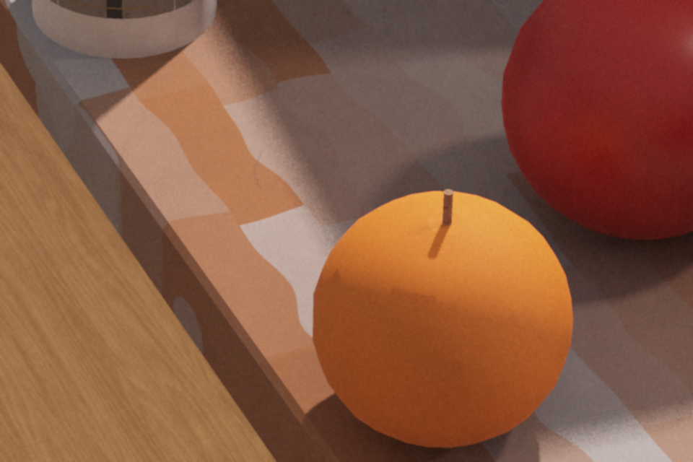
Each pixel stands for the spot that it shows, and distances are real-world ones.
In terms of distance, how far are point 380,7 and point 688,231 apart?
0.163 m

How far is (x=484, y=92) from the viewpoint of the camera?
39.88 inches

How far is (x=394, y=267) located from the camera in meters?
0.842

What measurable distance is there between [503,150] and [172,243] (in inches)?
4.32

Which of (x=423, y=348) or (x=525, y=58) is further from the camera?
(x=525, y=58)

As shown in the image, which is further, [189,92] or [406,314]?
[189,92]

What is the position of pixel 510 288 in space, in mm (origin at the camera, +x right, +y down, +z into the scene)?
(43, 15, 841)

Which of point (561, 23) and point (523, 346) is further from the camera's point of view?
point (561, 23)

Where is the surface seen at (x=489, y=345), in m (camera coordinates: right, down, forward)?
(0.037, 0.030, 0.837)

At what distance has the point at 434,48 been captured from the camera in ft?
3.387

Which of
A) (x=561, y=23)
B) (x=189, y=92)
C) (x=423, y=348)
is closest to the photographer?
(x=423, y=348)

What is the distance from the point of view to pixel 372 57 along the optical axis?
1027 mm

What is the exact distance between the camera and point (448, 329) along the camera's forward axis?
2.738 feet

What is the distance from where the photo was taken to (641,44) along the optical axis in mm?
907

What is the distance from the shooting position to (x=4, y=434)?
2163mm

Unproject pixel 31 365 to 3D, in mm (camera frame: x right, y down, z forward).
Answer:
(-217, 93, 2221)

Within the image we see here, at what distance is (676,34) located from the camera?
908mm

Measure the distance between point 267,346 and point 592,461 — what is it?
100mm

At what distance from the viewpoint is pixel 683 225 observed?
3.046ft

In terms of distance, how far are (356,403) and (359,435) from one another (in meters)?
0.027

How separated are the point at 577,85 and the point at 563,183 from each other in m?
0.030

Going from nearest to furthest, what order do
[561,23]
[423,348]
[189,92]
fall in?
[423,348], [561,23], [189,92]

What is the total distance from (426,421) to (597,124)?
0.112 m
